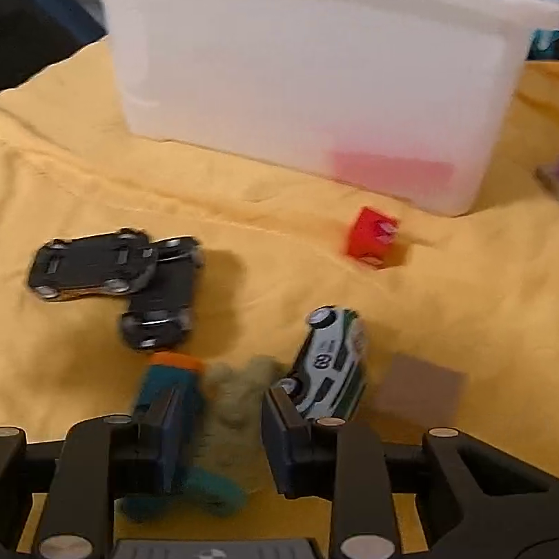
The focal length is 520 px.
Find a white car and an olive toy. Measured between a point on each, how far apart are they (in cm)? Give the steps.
White car: at (330, 360), depth ≈ 18.6 cm
Olive toy: at (237, 412), depth ≈ 17.7 cm
Difference across the image ≈ 3.8 cm
Depth difference = 18.6 - 17.7 = 0.9 cm
Distance = √(difference across the image² + depth difference²) = √(3.8² + 0.9²) = 3.9 cm
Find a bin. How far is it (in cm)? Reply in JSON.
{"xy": [317, 43], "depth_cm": 24.3}
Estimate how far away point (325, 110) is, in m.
0.273
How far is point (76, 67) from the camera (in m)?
0.441
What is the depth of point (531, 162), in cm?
33.1
